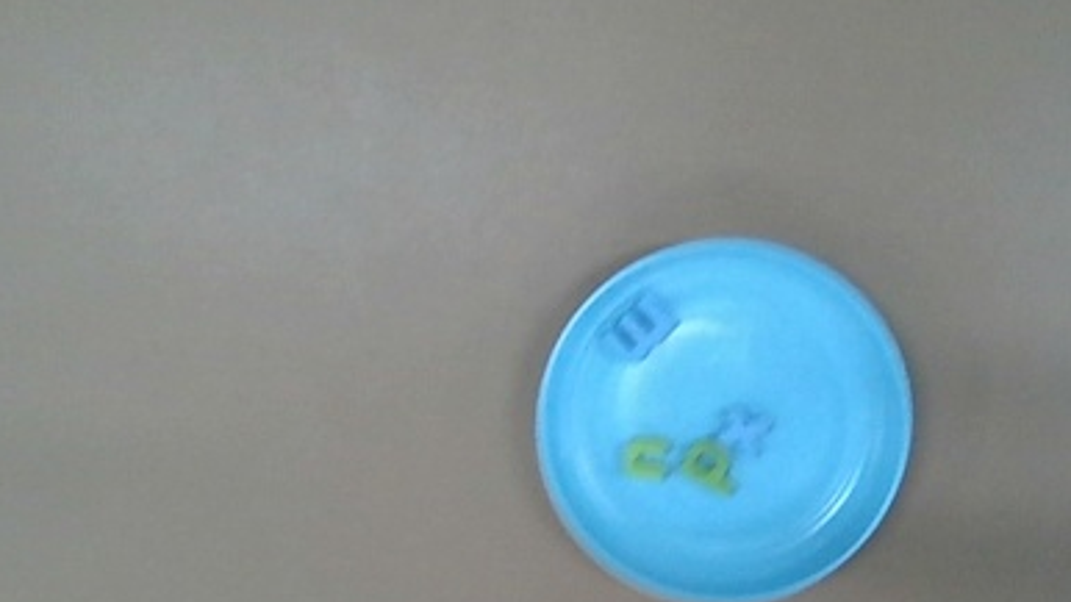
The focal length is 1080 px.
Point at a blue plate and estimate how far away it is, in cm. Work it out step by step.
Location: (725, 403)
Opposite edges: (539, 423), (911, 423)
Apparent span = 911 - 539 = 372 px
True span ≈ 20.0 cm
Distance from the camera = focal length * true span / apparent span = 1080 * 20.0 / 372 = 58.1 cm
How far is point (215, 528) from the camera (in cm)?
65.0
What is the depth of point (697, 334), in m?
0.60
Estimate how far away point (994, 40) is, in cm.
56.2
